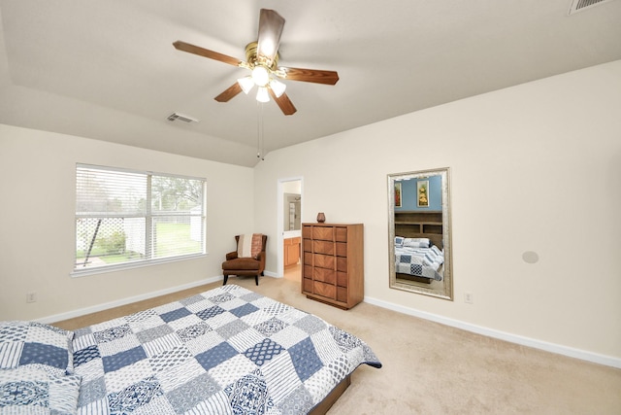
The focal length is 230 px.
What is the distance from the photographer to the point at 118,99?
2678 mm

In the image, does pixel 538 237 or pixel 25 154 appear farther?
pixel 25 154

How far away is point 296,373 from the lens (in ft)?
4.58

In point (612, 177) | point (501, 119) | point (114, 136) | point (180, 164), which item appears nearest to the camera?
point (612, 177)

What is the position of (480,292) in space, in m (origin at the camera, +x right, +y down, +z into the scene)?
(1.95, 0.97, 2.66)

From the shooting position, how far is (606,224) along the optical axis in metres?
2.12

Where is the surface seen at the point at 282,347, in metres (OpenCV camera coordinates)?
(-0.18, 0.93, 1.55)

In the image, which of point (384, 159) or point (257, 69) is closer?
point (257, 69)

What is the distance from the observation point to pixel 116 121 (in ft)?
10.3

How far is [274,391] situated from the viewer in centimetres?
126

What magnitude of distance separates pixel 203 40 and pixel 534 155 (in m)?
3.31

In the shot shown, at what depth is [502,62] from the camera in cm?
213

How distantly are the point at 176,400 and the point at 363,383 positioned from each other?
1.41 m

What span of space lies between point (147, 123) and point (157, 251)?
81.4 inches

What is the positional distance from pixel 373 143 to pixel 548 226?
2200 millimetres

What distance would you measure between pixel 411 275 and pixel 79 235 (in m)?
4.62

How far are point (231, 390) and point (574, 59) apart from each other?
369 centimetres

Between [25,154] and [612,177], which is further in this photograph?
[25,154]

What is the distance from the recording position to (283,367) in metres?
1.40

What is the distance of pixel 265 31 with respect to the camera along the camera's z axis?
1.43 metres

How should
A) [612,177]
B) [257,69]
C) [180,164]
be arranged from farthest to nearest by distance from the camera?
[180,164] > [612,177] > [257,69]

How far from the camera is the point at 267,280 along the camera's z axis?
4699 millimetres

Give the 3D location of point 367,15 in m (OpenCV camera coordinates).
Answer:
(0.40, -1.34, 1.62)
